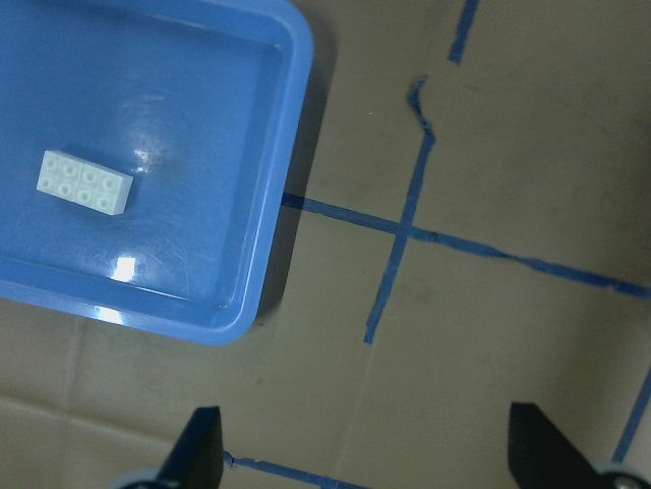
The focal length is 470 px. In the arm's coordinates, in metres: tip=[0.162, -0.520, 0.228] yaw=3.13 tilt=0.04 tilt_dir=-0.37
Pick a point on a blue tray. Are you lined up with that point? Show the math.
Blue tray: at (175, 94)
Where the gripper would land: (354, 286)
Offset right in the picture ≈ -0.140 m
Offset up in the picture ≈ 0.157 m
Picture right, in the arm's axes = (cos(yaw), sin(yaw)) = (cos(3.13), sin(3.13)) = (-1.000, 0.012)
Picture up, in the arm's axes = (-sin(yaw), cos(yaw)) = (-0.012, -1.000)
Move = offset right · picture right + offset up · picture up = -0.140 · (-1.000, 0.012) + 0.157 · (-0.012, -1.000) = (0.138, -0.159) m
Target = tip + move = (0.162, -0.520) + (0.138, -0.159) = (0.300, -0.679) m
Length of the move = √(0.138² + (-0.159)²) = 0.211 m
Lined up (within 0.02 m)? 0.211 ≥ 0.02, so no
